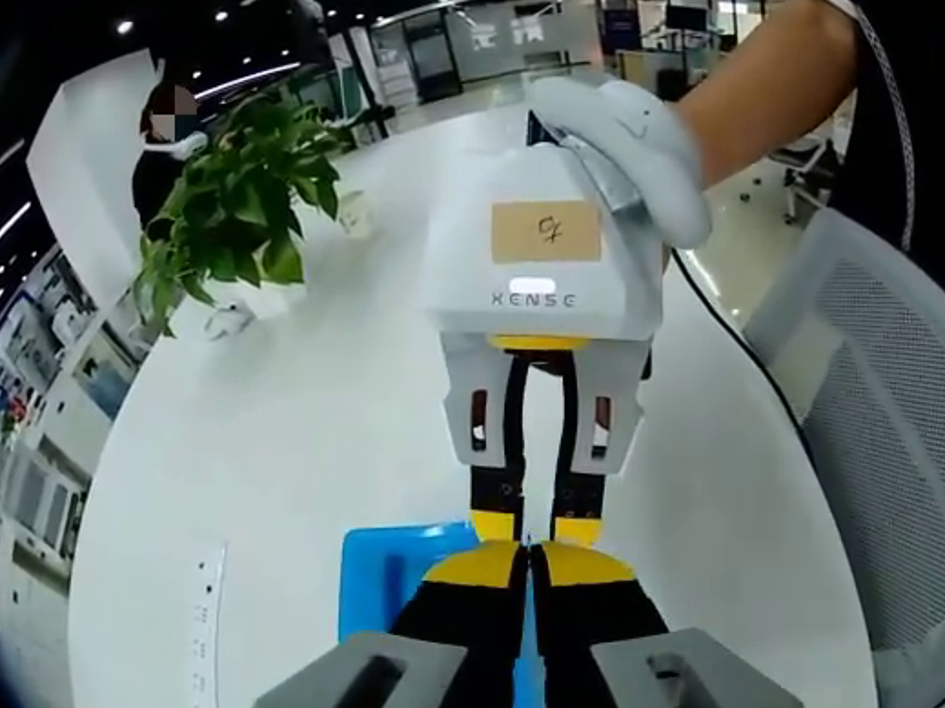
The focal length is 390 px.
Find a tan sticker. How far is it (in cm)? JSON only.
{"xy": [528, 230], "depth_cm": 8.4}
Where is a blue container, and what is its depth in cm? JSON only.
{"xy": [386, 563], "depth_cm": 25.7}
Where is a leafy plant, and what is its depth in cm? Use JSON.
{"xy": [224, 226], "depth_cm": 36.6}
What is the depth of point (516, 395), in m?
0.166
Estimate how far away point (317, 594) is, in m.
0.250
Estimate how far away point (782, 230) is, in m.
1.674
